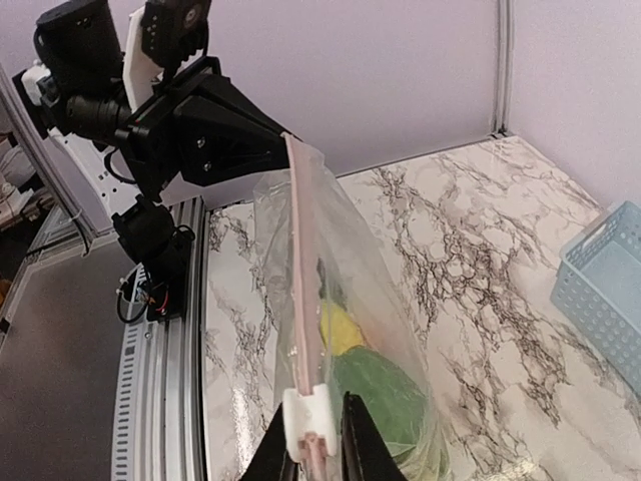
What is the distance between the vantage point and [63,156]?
0.582m

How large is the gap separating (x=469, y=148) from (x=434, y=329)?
44.2cm

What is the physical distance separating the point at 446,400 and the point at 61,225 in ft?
3.296

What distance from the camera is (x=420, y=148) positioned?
29.54 inches

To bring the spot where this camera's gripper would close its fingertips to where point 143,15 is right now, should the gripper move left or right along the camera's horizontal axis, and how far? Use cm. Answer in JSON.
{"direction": "left", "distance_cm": 8.8}

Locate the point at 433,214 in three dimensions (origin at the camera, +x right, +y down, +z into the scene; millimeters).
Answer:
(200, -37, 547)

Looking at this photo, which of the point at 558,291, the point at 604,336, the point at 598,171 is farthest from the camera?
the point at 598,171

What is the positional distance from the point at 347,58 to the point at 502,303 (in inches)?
19.63

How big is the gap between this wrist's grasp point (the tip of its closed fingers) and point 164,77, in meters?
0.202

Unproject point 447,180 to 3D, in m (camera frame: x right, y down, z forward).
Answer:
(0.250, -0.105, 0.602)

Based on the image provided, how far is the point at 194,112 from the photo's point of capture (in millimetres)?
187

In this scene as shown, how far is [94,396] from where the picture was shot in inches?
16.01

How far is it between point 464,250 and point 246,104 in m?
0.398

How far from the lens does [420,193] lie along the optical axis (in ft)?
1.935

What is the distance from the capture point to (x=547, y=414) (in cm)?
28.4

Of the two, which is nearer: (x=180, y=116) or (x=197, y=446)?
(x=180, y=116)

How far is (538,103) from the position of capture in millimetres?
586

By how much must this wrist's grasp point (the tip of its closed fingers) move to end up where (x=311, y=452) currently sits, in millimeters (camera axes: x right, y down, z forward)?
(-1, -5, -27)

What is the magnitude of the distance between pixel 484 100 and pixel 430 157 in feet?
0.761

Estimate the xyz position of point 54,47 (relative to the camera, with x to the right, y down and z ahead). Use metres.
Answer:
(-0.179, -0.132, 0.168)

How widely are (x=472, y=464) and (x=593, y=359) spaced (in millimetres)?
202

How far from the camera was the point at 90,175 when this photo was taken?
16.59 inches

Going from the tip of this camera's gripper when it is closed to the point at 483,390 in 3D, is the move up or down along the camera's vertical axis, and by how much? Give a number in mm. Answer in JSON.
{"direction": "down", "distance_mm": 119}

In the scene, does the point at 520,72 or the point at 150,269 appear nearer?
the point at 150,269

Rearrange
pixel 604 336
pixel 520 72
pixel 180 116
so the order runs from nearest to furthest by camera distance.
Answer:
pixel 180 116 < pixel 604 336 < pixel 520 72

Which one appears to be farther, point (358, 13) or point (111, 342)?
point (358, 13)

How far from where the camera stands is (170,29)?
141mm
